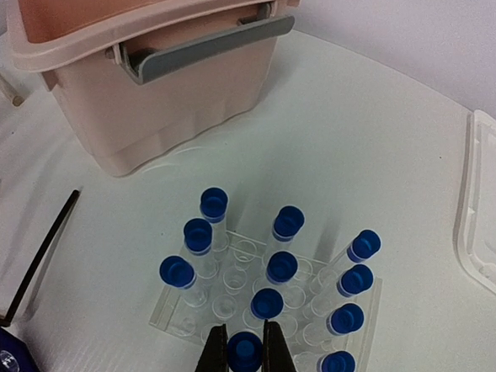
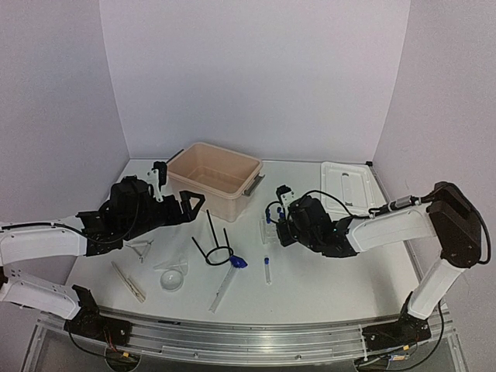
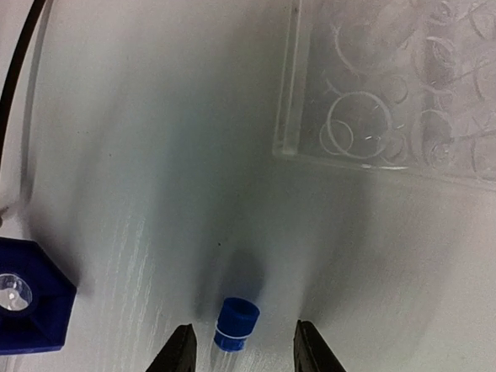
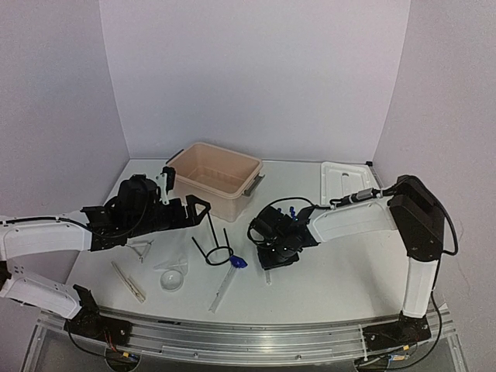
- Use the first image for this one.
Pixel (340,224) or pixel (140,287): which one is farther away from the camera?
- That would be pixel (340,224).
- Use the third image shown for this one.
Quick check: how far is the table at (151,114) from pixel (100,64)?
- approx 32 millimetres
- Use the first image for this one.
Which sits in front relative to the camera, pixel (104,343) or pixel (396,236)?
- Closer: pixel (104,343)
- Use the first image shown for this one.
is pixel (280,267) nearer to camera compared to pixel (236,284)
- yep
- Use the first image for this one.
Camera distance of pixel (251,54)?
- 212 millimetres or so.
